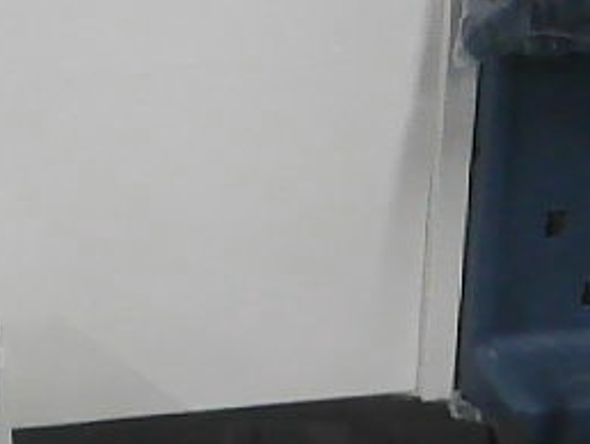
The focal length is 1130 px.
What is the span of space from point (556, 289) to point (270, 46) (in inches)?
10.80

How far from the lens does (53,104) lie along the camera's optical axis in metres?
0.730

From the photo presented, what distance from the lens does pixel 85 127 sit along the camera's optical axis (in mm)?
740

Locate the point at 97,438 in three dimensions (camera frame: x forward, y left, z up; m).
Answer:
(0.801, 0.136, -0.151)

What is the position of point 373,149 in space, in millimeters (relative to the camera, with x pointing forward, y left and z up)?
(782, -56, 50)

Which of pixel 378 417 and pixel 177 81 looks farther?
pixel 378 417

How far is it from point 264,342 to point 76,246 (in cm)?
15.2

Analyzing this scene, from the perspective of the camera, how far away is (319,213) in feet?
2.601

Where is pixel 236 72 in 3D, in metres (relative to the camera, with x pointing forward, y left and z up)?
(0.744, 0.037, 0.098)

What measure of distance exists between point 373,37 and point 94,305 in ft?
0.867

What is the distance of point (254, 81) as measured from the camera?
2.454 ft

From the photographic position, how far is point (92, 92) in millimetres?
732

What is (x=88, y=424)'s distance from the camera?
81.7 centimetres

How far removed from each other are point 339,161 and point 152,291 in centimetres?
15.8

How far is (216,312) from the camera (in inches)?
31.78

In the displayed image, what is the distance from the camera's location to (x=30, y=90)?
725 millimetres

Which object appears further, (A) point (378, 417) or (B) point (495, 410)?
(A) point (378, 417)

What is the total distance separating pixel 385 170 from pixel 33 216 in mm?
239

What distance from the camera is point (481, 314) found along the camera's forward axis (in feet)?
2.658

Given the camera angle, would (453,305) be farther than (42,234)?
Yes

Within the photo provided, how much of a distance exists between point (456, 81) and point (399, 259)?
14.1 cm
